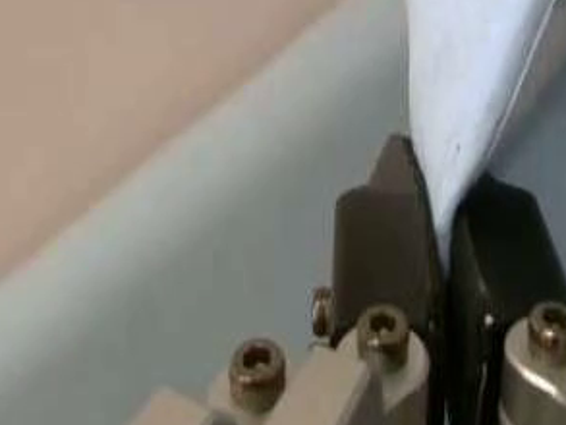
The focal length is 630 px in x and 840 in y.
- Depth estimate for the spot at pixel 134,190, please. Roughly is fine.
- 624 mm
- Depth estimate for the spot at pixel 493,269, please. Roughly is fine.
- 101 mm
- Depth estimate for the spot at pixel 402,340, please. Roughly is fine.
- 92 mm
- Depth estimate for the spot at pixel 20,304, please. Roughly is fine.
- 621 mm
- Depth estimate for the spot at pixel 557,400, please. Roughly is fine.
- 85 mm
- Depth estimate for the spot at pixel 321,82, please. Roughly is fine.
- 573 mm
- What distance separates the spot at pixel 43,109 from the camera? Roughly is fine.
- 621 mm
